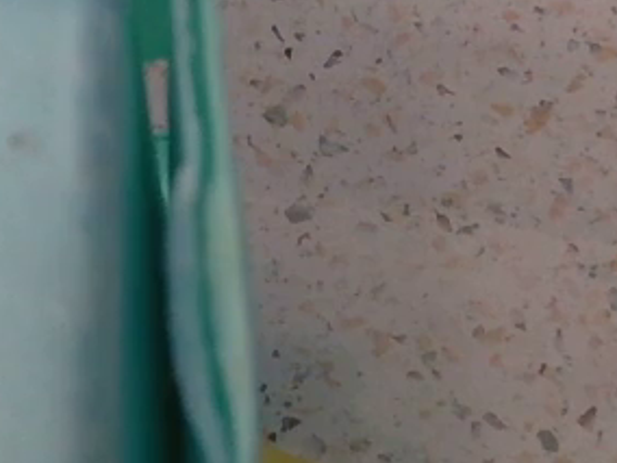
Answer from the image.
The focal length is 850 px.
**What distance separates the spot at pixel [539, 118] from the camera? Give it in meters.**
Maybe 0.149 m.

**In this picture, how far from the camera is the spot at pixel [261, 1]? Give it in meters.**
0.150 m.

**distance from camera to the spot at pixel [596, 303]? Give it in meters.**
Approximately 0.143 m.

**Estimate how far from the lens the spot at pixel [483, 233] is. Give it in meters.**
It's roughly 0.144 m from the lens.

